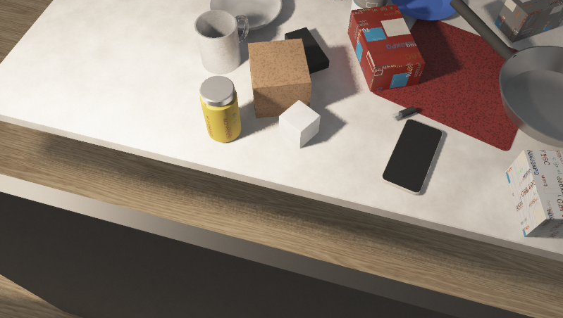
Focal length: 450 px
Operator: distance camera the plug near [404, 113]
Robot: ~0.849 metres
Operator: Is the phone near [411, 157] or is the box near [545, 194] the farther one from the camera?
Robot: the phone
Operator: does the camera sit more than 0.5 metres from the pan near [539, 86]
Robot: yes
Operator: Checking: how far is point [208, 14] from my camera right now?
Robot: ~0.881 metres
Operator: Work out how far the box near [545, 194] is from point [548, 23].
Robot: ~0.466 metres
